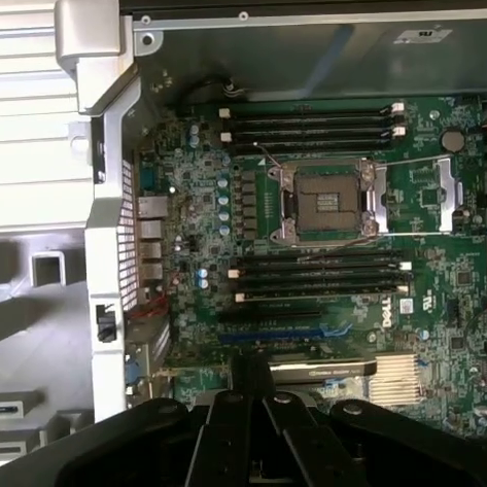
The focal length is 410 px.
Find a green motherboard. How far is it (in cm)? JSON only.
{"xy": [319, 244], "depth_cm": 35.7}
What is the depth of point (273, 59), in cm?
26.5
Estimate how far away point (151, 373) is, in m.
0.26
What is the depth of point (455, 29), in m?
0.23
